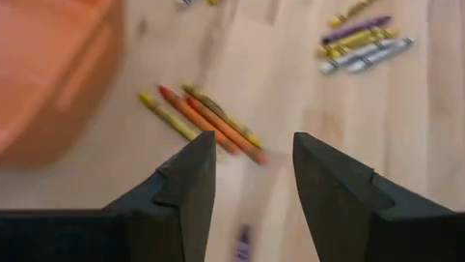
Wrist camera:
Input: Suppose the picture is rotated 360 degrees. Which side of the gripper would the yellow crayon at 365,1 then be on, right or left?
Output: right
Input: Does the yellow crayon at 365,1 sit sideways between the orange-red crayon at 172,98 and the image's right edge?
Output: yes
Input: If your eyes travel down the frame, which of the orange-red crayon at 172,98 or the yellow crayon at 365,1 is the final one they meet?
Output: the orange-red crayon
